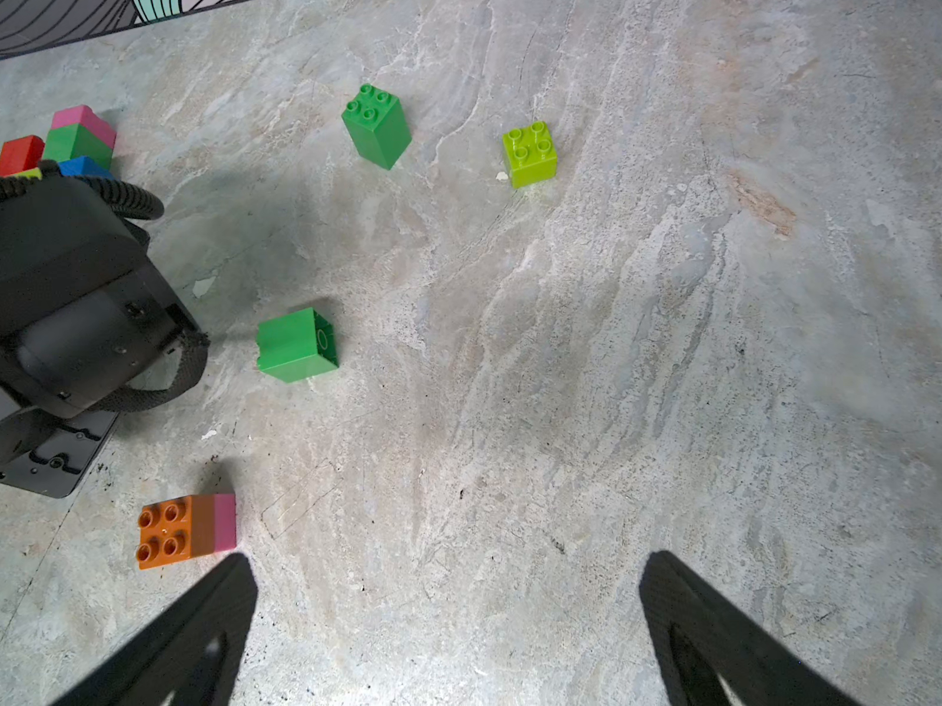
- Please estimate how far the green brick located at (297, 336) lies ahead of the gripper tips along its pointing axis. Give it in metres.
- 0.168 m.
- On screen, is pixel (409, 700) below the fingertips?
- Yes.
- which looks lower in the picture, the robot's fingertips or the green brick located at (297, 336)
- The robot's fingertips.
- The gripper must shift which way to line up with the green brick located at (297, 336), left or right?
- Left.
